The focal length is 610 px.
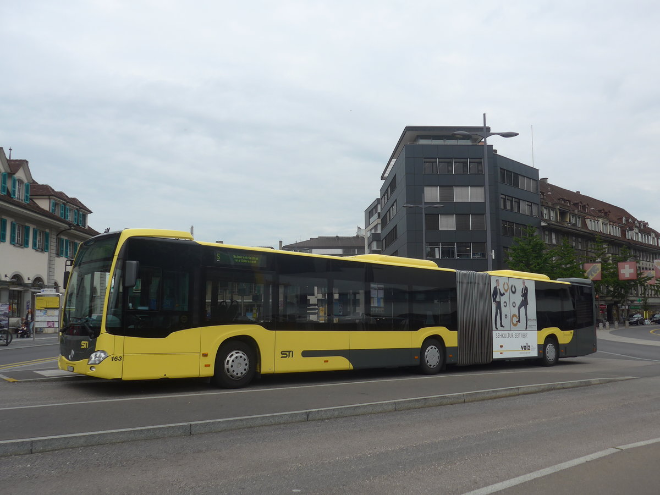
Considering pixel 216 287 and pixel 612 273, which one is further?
pixel 612 273

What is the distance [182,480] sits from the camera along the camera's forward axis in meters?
5.55

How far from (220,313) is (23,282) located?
35.2m

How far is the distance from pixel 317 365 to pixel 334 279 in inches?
76.5

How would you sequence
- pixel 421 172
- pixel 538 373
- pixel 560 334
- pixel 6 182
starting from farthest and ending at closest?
pixel 421 172 → pixel 6 182 → pixel 560 334 → pixel 538 373

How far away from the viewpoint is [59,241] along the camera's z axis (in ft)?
157

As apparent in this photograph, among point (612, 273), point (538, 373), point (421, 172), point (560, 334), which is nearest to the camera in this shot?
point (538, 373)

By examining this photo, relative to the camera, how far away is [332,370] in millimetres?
15148

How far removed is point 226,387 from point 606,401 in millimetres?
7193

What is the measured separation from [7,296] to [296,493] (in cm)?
3968

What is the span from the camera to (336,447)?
23.1 feet

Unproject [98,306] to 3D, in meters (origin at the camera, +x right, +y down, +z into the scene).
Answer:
(-4.02, 1.03, 10.61)

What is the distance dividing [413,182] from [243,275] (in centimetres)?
5223

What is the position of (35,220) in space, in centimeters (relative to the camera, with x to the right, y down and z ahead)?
(-2121, -192, 4394)

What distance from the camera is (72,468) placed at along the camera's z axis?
5902 mm

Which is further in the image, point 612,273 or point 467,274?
point 612,273

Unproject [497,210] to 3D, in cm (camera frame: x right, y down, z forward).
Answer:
(1770, -387, 6450)

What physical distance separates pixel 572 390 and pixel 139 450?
9756 millimetres

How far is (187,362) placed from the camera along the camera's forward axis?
36.4 feet

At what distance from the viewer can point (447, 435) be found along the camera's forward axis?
25.8ft

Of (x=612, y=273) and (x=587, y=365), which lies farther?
(x=612, y=273)

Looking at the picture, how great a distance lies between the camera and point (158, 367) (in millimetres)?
10789

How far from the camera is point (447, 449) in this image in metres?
7.04
